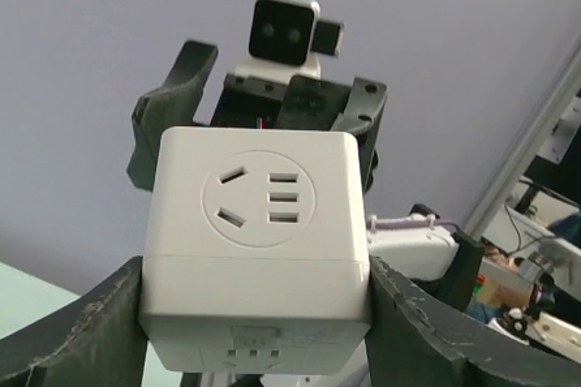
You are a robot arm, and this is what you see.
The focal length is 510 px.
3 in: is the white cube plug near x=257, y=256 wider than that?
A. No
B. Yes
A. No
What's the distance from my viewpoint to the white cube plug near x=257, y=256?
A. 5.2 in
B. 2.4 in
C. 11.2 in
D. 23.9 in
A. 5.2 in
